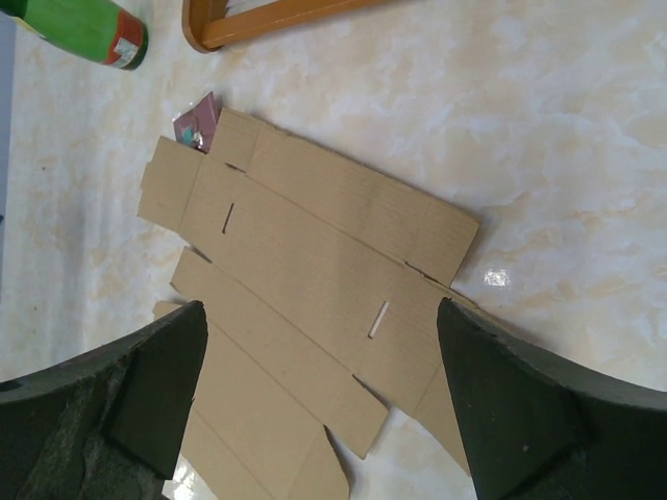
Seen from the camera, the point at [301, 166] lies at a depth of 13.1 inches.
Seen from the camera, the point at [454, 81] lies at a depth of 10.4 inches.
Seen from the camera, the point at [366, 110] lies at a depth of 11.9 inches.
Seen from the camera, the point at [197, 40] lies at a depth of 14.5 inches.
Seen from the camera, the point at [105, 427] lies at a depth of 3.1 inches.
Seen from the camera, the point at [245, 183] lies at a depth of 14.6 inches.
